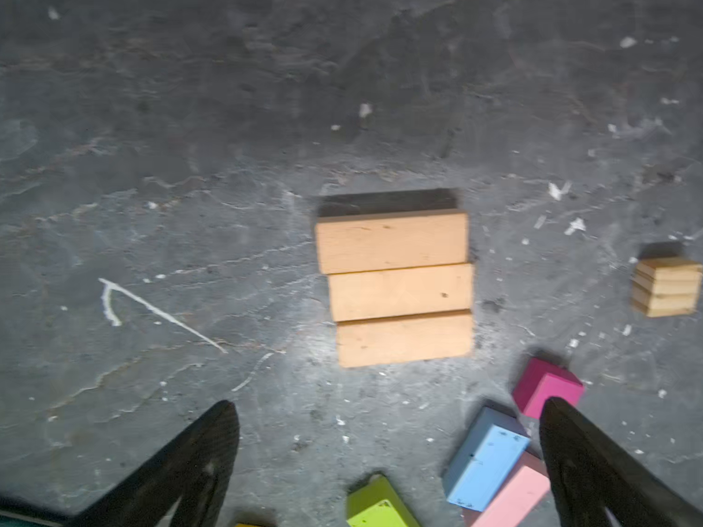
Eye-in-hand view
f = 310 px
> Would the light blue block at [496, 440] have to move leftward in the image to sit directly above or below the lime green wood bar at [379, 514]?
yes
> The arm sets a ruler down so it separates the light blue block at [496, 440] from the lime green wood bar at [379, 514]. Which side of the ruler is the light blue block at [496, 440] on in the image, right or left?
right
